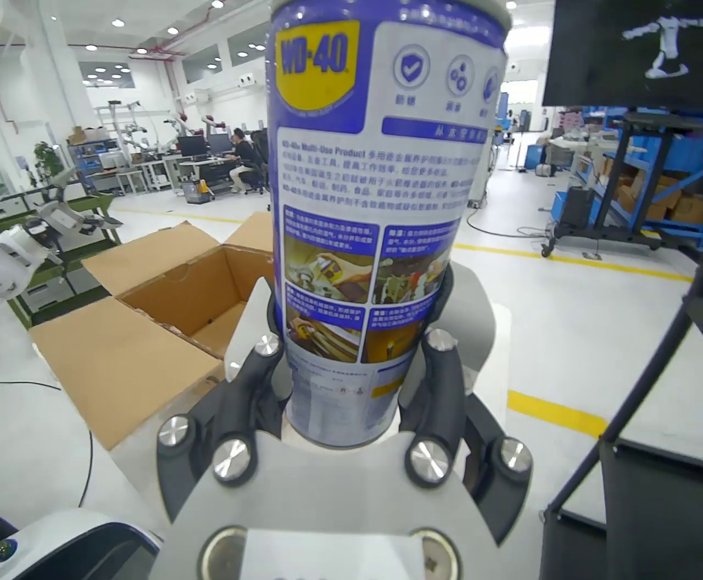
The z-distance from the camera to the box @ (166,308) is 50.4cm.
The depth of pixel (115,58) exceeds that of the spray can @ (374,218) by 522.8cm.
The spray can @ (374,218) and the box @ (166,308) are 56.6cm apart.
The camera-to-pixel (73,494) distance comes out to 77.4cm.
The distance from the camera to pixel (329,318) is 8.5cm.
